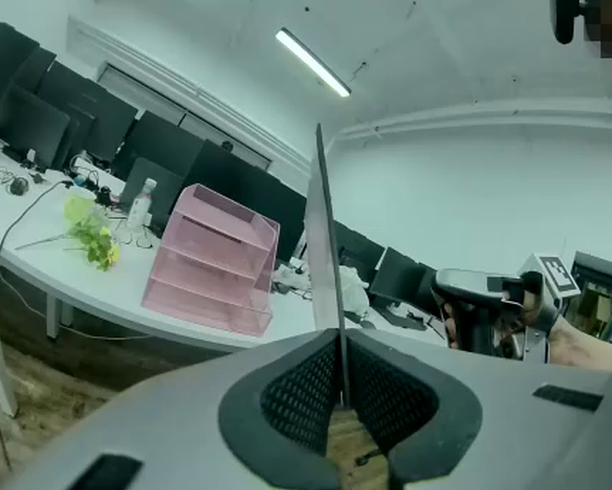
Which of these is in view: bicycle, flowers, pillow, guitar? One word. Flowers
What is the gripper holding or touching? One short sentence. The gripper is holding a thin, flat panel seen edge-on between its jaws.
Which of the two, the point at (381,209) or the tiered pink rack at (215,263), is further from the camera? The point at (381,209)
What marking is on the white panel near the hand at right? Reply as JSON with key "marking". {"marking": "black square fiducial-style marker"}
